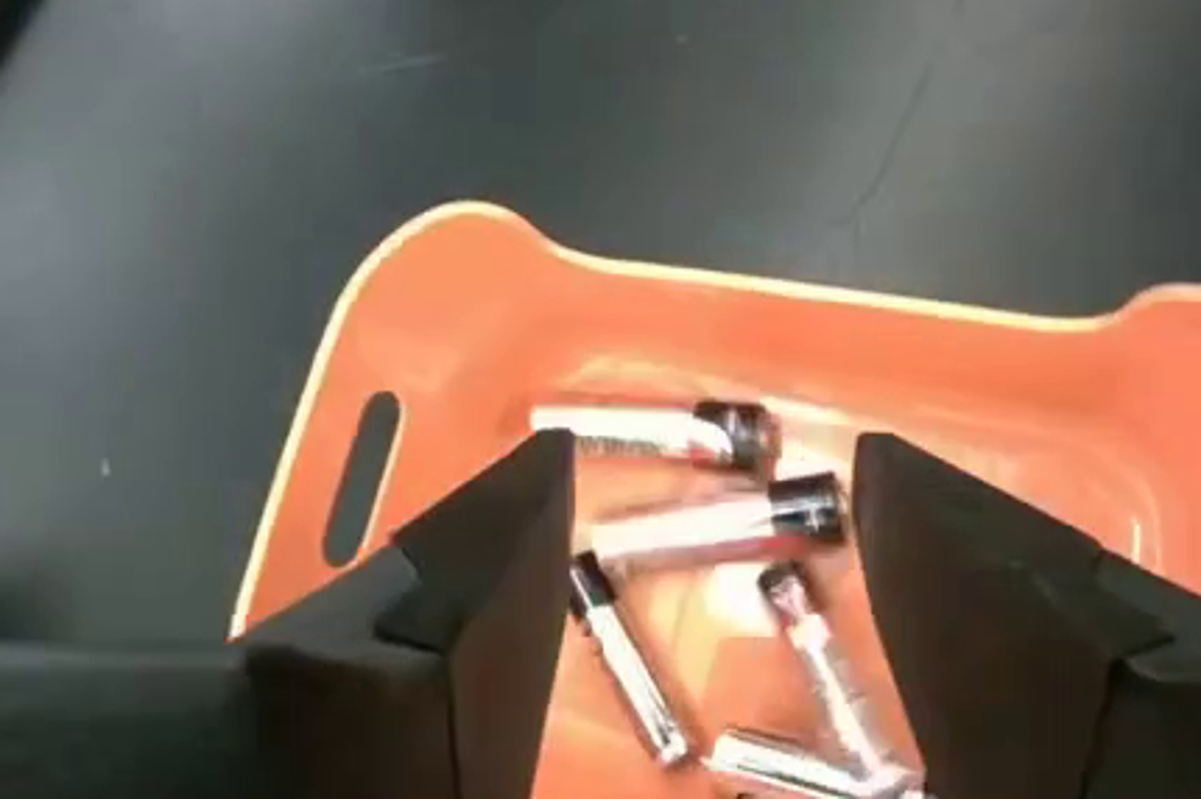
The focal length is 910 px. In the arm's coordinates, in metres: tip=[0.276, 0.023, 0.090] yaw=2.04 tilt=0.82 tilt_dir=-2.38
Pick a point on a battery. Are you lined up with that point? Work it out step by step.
Battery: pixel (777, 521)
Going straight down, the gripper lands at: (813, 584)
Gap right in the picture ≈ -0.006 m
Gap up in the picture ≈ 0.013 m
Picture right, in the arm's axes = (cos(yaw), sin(yaw)) = (cos(2.04), sin(2.04)) = (-0.452, 0.892)
Picture up, in the arm's axes = (-sin(yaw), cos(yaw)) = (-0.892, -0.452)
Move = gap right × picture right + gap up × picture up = -0.006 × (-0.452, 0.892) + 0.013 × (-0.892, -0.452) = (-0.009, -0.011) m
Target = tip + move = (0.276, 0.023) + (-0.009, -0.011) = (0.267, 0.012) m
Length of the move = √((-0.009)² + (-0.011)²) = 0.014 m
Lined up (within 0.02 m)? 0.014 < 0.02, so yes
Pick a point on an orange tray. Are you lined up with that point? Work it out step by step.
Orange tray: pixel (1163, 420)
Going straight down, the gripper lands at: (813, 584)
Gap right in the picture ≈ 0.065 m
Gap up in the picture ≈ 0.020 m
Picture right, in the arm's axes = (cos(yaw), sin(yaw)) = (cos(2.04), sin(2.04)) = (-0.452, 0.892)
Picture up, in the arm's axes = (-sin(yaw), cos(yaw)) = (-0.892, -0.452)
Move = gap right × picture right + gap up × picture up = 0.065 × (-0.452, 0.892) + 0.020 × (-0.892, -0.452) = (-0.047, 0.049) m
Target = tip + move = (0.276, 0.023) + (-0.047, 0.049) = (0.229, 0.072) m
Length of the move = √((-0.047)² + 0.049²) = 0.068 m
Lined up (within 0.02 m)? 0.068 ≥ 0.02, so no
